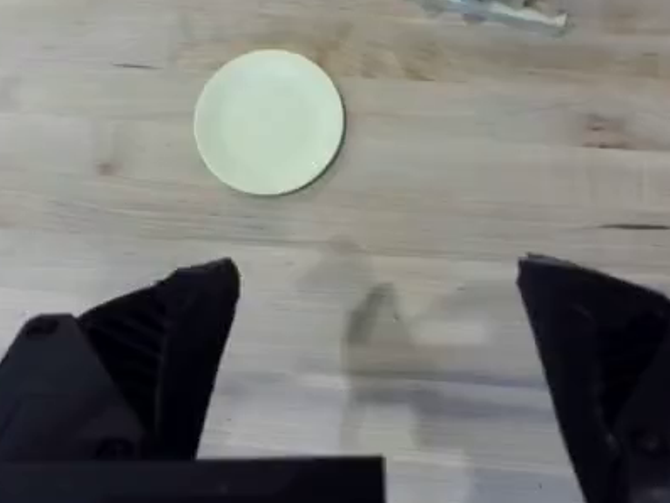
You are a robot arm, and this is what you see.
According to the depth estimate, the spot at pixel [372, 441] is 45 cm from the camera.
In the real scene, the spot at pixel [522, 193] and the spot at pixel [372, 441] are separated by 21 cm, point to point.
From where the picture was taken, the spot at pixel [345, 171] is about 47 cm away.
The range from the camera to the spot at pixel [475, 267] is 45 cm.
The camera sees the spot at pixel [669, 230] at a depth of 44 cm.
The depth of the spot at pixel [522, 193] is 45 cm.
